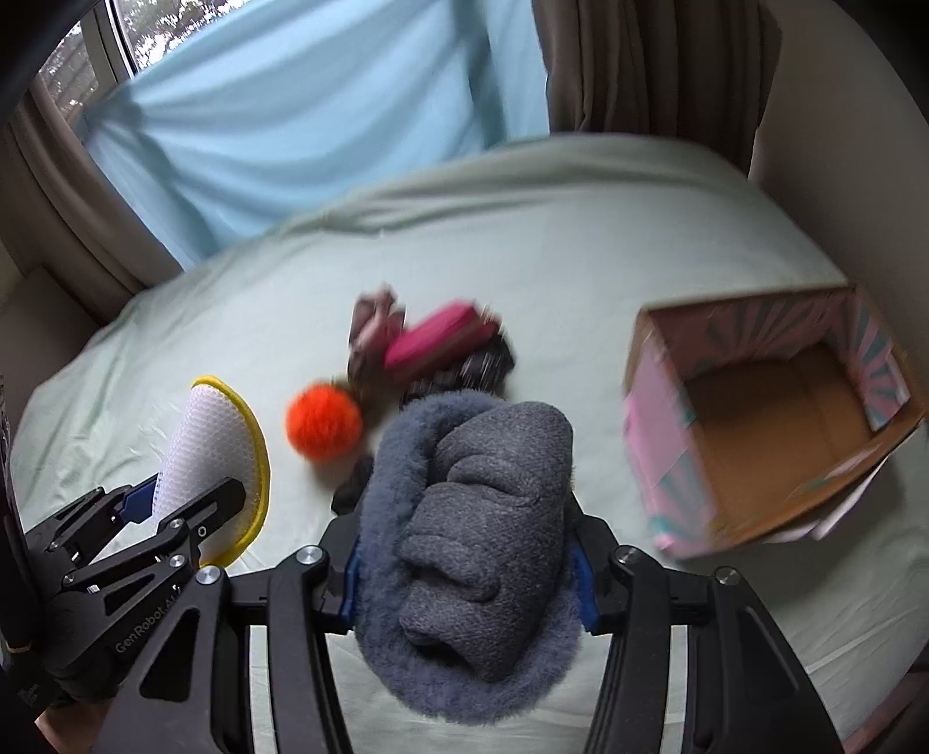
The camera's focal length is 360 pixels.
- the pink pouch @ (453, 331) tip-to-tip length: 10 cm.
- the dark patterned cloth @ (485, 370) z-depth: 30 cm.
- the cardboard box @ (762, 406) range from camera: 23 cm.
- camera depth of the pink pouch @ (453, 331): 29 cm.
